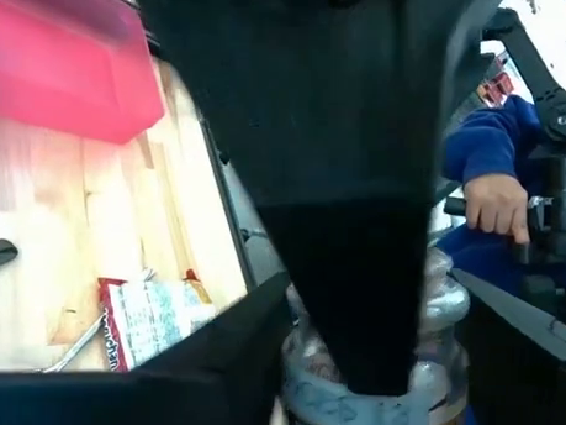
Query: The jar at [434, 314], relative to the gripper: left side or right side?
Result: Right
